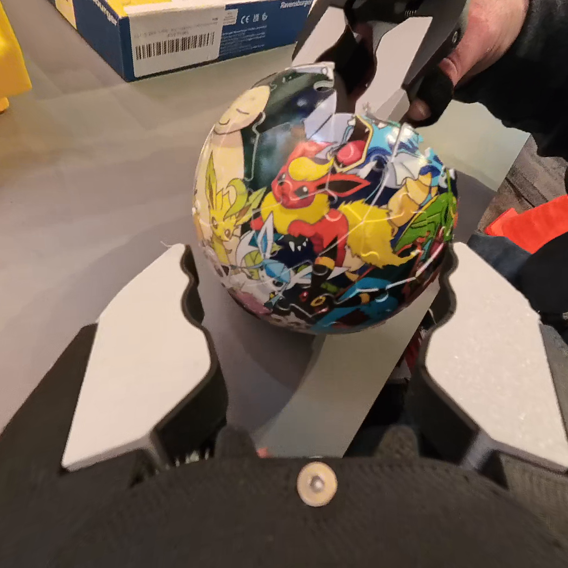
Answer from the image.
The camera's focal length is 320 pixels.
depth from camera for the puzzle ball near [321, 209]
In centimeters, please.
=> 10.5 cm
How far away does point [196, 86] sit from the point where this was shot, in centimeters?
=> 25.9 cm
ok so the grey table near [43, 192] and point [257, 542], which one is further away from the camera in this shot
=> the grey table near [43, 192]
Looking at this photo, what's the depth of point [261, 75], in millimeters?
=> 288 mm
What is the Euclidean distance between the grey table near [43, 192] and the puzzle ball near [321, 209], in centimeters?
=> 17.6 cm
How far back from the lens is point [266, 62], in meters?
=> 0.297 m
